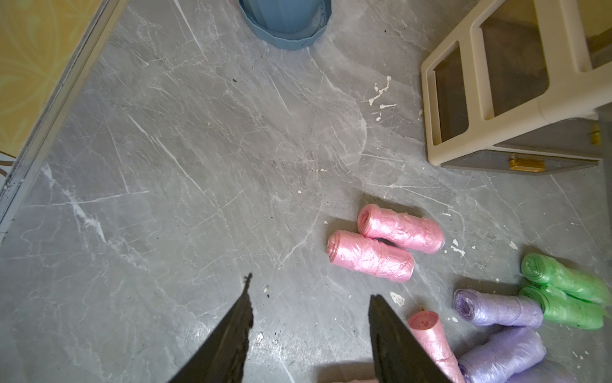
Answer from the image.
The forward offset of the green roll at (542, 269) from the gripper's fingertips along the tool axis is 151 mm.
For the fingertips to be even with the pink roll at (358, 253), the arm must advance 122 mm.
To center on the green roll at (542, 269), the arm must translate right.
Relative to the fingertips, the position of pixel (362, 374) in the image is lower.
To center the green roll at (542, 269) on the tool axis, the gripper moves 322 mm right and 140 mm down.
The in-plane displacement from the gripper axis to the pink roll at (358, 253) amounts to 57 mm right and 85 mm down.
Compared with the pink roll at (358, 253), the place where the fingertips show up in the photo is lower.
